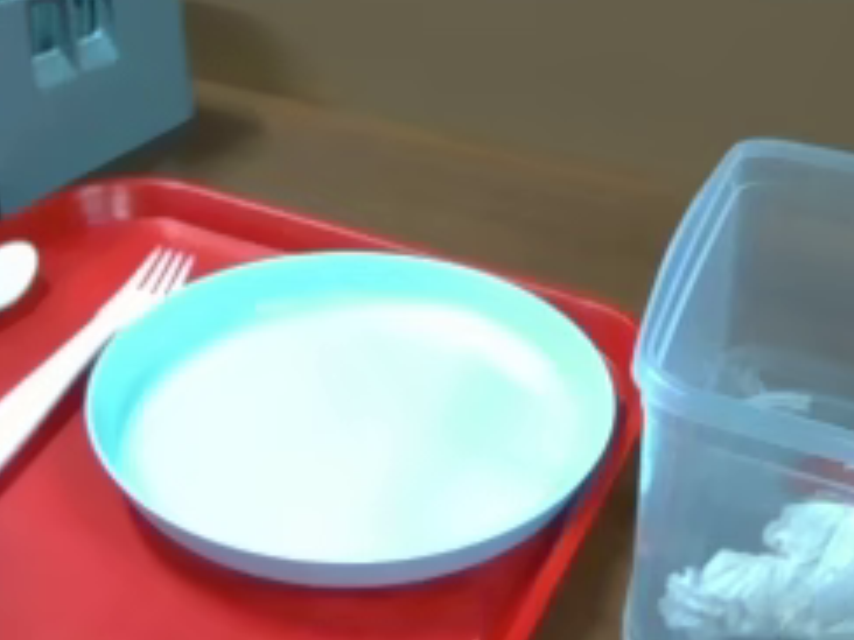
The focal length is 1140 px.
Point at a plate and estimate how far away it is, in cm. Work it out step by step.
Location: (351, 400)
Edge pixels: (89, 419), (614, 419)
Span in pixels = 614 - 89 = 525 px
Actual span ≈ 17.8 cm
Depth = focal length * actual span / span in pixels = 1140 * 17.8 / 525 = 38.7 cm
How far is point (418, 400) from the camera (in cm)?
42.2
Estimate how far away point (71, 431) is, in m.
0.391
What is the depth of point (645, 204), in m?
0.605
